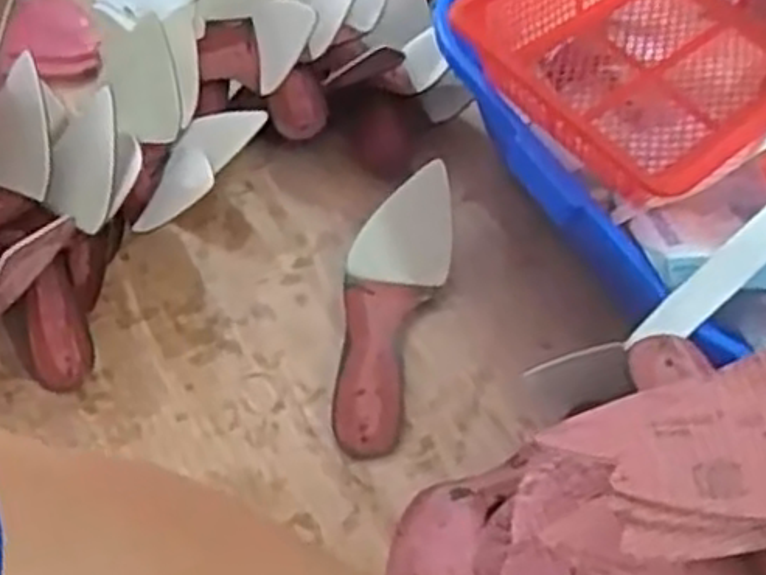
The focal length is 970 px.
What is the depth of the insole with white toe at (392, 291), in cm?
80.5
